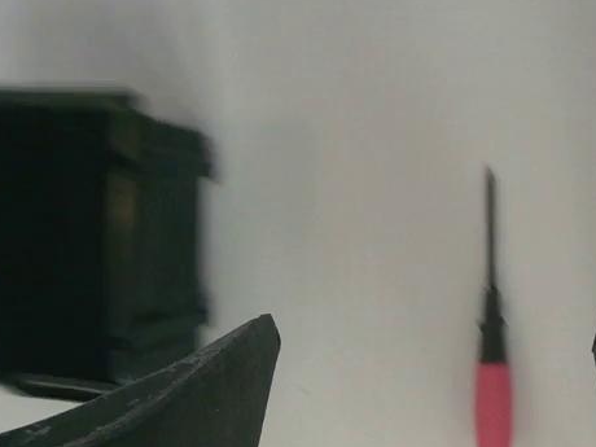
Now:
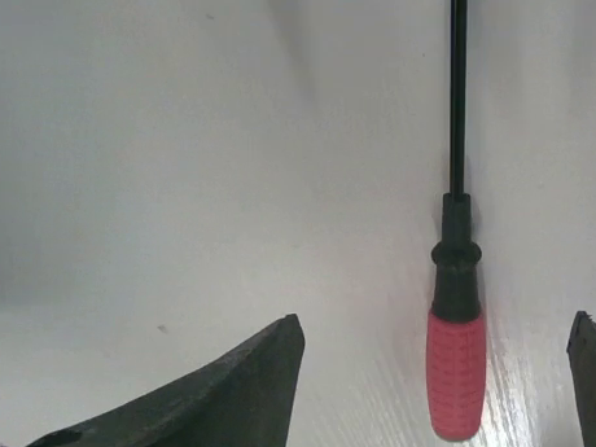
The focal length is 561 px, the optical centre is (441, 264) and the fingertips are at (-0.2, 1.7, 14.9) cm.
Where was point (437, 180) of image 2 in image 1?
[476, 283]
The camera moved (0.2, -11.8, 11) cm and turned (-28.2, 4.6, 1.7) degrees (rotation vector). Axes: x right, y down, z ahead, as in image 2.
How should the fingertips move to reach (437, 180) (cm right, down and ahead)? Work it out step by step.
Same point in image 1: (476, 283)
Lens distortion: small
Corrected for the turn = (476, 283) rotated by (28.2, -4.6, -1.7) degrees = (427, -13)
Parallax in y = -13 − 180 = -193 px
Pixels from centre = -13 − 264 = -277 px
Depth = (focal length × move down − pixels from centre × move ahead) / parallax = (561 × (-11.8) − (-277) × 11) / (-193) = (-6619.8 − (-3047)) / (-193) = -3572.8 / (-193) = 18.5 cm
Right of the camera = (x − centre x) × depth / focal length = (437 − 441) × 18.5 / 561 = -0.1 cm
Down from the camera = (y − centre y) × depth / focal length = (180 − 264) × 18.5 / 561 = -2.8 cm
From the fingertips = (right, down, depth) − fingertips = (-0.1, -2.8, 18.5) − (-0.2, 1.7, 14.9) = (0.1, -4.5, 3.6) cm
Is that point where the fingertips would close? no
